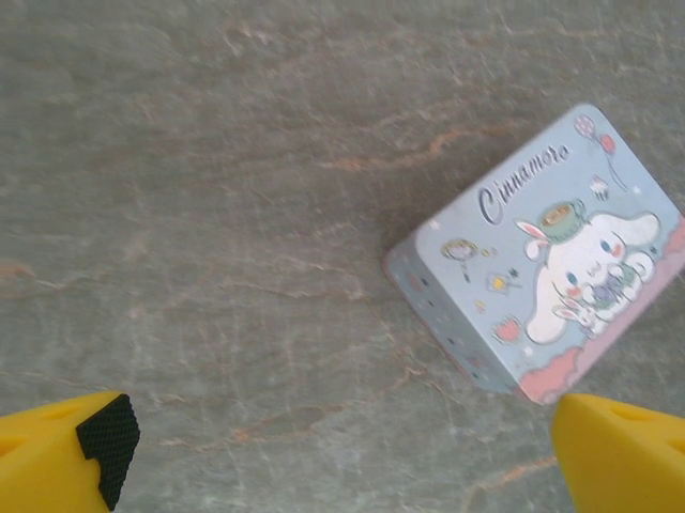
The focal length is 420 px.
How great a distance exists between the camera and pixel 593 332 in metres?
0.253

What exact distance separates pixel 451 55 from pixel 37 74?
1.057 feet

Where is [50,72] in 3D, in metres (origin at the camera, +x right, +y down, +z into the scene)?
(-0.204, -0.132, 0.297)

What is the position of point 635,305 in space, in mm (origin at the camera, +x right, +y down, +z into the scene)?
(188, 30, 263)

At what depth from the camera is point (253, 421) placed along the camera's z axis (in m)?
0.278

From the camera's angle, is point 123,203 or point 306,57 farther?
point 306,57

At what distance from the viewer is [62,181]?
0.284 meters

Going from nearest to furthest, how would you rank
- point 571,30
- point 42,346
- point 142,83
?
point 42,346 < point 142,83 < point 571,30

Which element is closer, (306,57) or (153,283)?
(153,283)

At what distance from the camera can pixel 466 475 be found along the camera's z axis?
0.975 ft

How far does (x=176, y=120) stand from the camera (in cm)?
30.7

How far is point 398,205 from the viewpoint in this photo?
32.8 centimetres

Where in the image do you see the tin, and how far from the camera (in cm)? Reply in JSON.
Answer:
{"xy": [545, 251], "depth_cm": 25.8}

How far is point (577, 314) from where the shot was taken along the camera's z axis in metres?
0.254

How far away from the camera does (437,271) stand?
243 millimetres

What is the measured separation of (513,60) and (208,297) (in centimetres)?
33.4

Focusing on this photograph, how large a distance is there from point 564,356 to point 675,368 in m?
0.182

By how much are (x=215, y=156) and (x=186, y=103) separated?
0.047 metres
